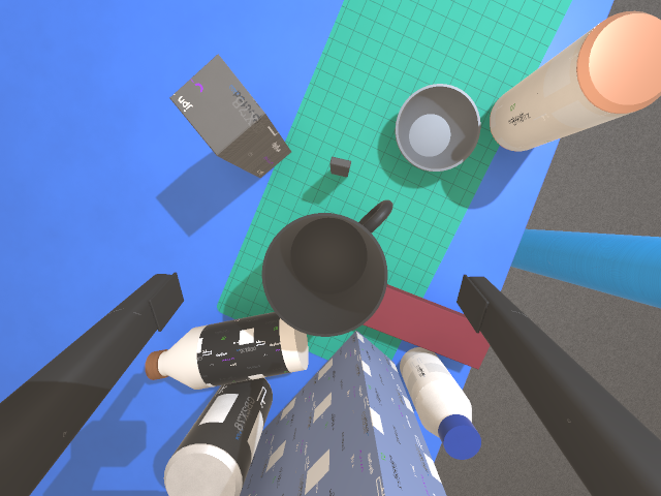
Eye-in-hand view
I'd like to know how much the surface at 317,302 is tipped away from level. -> roughly 89 degrees
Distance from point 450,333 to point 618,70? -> roughly 254 millimetres
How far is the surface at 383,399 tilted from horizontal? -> roughly 90 degrees
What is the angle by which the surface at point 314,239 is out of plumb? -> roughly 90 degrees
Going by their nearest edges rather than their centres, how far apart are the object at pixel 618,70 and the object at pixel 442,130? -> roughly 22 millimetres
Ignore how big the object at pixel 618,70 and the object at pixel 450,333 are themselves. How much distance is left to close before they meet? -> roughly 188 millimetres
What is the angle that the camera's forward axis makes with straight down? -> roughly 6 degrees
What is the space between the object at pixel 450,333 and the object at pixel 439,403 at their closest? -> roughly 6 millimetres
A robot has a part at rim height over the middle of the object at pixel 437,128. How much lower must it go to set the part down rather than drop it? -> roughly 25 millimetres
